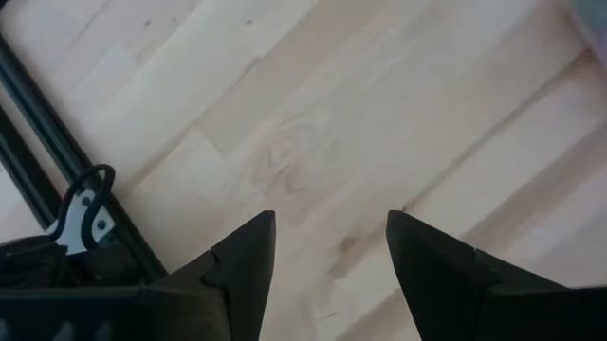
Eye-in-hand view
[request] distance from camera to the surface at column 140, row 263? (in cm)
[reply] ~28.2 cm.
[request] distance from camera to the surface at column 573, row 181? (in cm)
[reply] ~23.2 cm.
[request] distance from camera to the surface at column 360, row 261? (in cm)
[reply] ~26.3 cm.
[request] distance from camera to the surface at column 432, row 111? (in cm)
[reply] ~25.7 cm.
